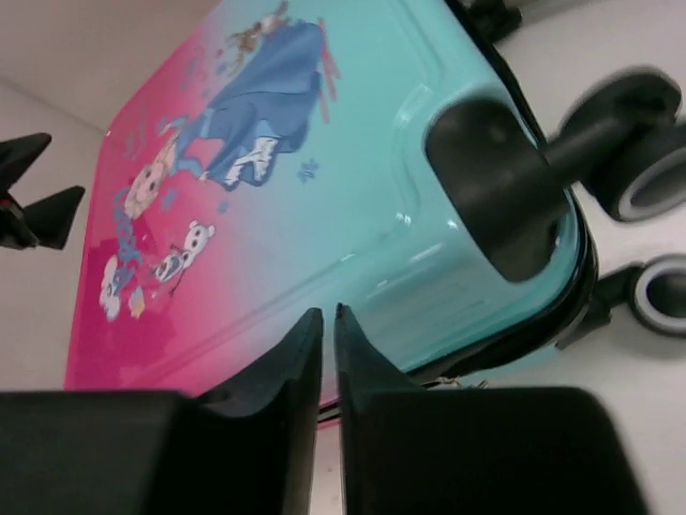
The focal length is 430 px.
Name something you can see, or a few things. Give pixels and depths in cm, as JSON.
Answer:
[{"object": "wheels", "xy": [649, 161], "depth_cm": 17.0}, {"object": "shell", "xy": [323, 193], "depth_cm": 23.1}]

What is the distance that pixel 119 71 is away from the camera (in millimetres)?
663

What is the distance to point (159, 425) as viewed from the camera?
32mm

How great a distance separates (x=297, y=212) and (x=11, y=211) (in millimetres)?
337

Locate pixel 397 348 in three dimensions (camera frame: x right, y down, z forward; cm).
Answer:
(3.0, 5.0, 24.3)

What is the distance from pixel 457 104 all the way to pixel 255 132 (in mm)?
147

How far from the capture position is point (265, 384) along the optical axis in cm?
8.1

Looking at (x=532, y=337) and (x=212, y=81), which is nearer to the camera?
(x=532, y=337)

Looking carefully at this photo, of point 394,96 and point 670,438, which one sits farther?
point 670,438

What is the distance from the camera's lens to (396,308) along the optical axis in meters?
0.211

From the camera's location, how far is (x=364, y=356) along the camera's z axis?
0.319 feet

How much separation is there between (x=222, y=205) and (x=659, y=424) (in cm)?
34.3

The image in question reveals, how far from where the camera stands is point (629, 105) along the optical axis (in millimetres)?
179

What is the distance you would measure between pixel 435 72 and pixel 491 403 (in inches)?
8.32

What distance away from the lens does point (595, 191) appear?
19.3 centimetres

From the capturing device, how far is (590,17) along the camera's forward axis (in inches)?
17.22

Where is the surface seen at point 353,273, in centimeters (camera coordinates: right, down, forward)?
(0.4, 0.6, 20.4)

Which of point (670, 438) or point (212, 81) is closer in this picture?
point (670, 438)
